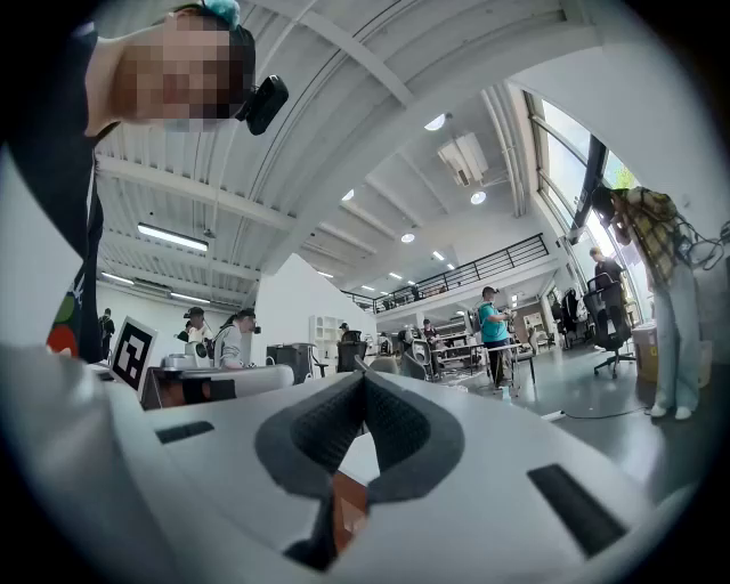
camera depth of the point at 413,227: 7.08 metres.
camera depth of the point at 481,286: 5.12 metres.
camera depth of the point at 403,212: 6.07 metres.
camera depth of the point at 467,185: 3.76 metres.
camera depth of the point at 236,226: 2.05 metres.
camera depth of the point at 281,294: 3.55 metres.
